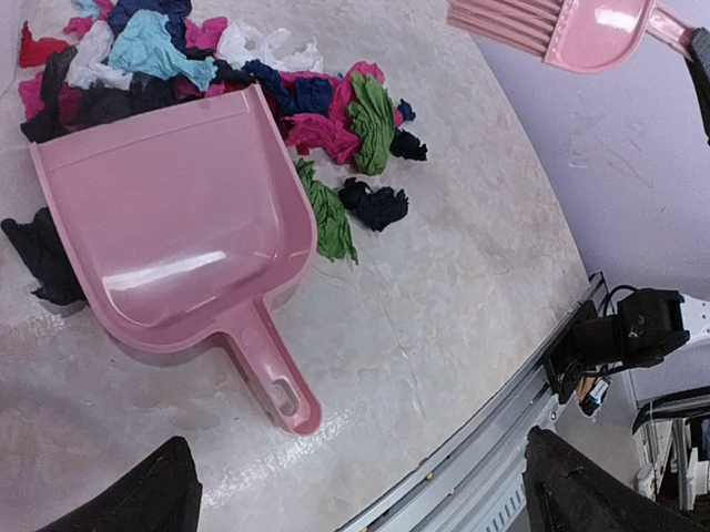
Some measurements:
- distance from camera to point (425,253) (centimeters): 33.8
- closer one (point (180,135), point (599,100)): point (180,135)
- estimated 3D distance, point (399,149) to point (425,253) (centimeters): 10.0
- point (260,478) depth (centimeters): 20.2
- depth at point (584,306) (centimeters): 50.7
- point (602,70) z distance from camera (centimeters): 17.8
